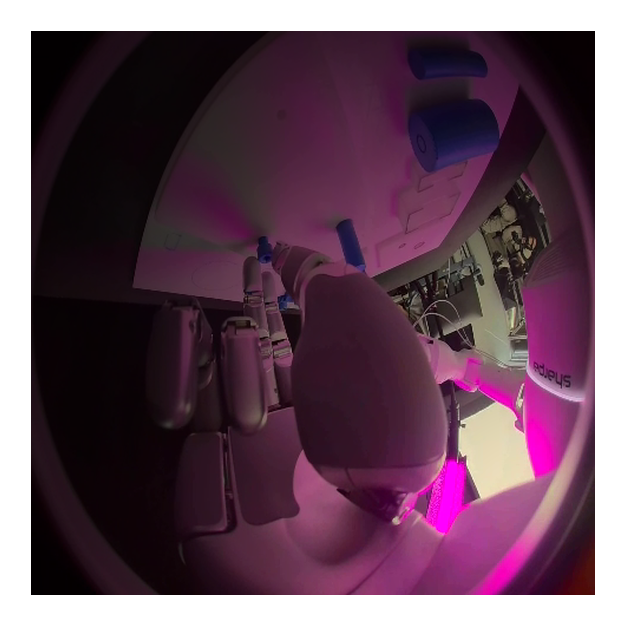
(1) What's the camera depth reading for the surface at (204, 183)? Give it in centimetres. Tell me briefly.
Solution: Close to 7.0 centimetres.
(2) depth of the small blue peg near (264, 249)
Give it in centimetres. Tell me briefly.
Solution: Roughly 11.5 centimetres.
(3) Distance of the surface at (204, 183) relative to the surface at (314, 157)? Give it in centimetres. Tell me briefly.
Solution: Looks like 6.9 centimetres.
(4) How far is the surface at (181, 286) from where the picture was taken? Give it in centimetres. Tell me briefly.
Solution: 15.1 centimetres from the camera.
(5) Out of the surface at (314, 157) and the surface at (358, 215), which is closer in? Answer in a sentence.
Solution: I'd say the surface at (314, 157).
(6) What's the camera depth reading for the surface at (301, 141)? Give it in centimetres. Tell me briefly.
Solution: About 7.0 centimetres from the camera.
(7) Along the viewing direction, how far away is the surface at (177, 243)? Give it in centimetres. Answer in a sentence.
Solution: The surface at (177, 243) sits about 9.8 centimetres away.
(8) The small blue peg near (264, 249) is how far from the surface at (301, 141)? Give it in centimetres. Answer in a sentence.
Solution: My estimate is 6.7 centimetres.
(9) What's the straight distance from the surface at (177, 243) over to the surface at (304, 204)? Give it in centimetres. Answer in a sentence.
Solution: It comes to 11.0 centimetres.
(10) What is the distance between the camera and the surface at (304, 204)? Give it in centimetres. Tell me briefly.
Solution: Maybe 11.6 centimetres.
